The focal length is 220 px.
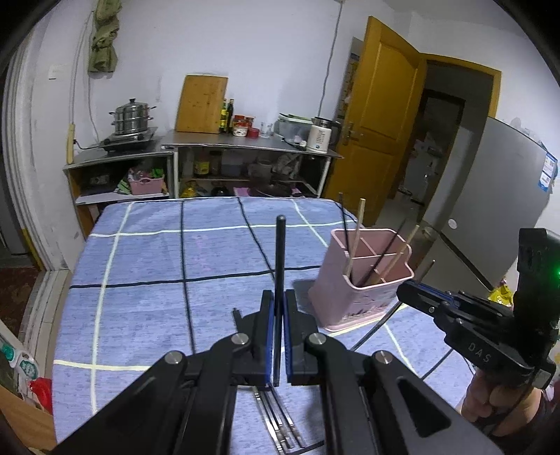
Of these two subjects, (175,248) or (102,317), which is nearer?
(102,317)

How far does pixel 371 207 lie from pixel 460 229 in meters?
1.188

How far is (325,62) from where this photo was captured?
4.234 ft

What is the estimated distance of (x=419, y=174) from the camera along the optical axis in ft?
10.453

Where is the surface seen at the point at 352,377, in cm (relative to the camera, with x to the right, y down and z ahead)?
(2.5, 4.6, 5.8)

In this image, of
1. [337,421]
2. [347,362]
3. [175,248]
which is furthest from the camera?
[175,248]

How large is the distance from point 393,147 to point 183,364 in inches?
83.29

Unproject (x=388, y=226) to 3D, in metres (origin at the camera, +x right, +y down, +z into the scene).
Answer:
(1.326, -0.169, 2.321)

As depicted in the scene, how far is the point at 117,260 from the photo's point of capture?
346 mm

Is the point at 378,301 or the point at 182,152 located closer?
the point at 378,301

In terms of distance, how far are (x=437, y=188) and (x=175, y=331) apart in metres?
3.311

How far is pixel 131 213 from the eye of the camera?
18.54 inches

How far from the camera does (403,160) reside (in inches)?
111.35

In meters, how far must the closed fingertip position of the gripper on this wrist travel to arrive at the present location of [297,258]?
0.334

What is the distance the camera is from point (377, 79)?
1.162 meters

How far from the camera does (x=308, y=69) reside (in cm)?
130.7

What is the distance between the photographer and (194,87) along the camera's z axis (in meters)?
1.139

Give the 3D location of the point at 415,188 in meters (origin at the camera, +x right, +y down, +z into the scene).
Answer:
(2.573, -0.974, 3.326)

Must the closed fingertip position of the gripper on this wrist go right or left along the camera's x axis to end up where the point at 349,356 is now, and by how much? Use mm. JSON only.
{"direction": "right", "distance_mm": 27}

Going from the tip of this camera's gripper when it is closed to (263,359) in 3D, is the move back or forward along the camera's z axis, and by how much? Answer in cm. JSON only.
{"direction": "back", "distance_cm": 5.9}

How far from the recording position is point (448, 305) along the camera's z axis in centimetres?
12.3

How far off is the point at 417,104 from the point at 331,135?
3.642 feet

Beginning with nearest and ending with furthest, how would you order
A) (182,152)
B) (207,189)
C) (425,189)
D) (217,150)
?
(182,152)
(217,150)
(207,189)
(425,189)

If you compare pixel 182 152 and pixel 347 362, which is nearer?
pixel 347 362

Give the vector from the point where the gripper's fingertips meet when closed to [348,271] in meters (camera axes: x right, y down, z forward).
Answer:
(0.097, 0.008, 0.150)

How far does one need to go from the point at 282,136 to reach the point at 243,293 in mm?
1447

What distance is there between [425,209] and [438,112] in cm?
161.4
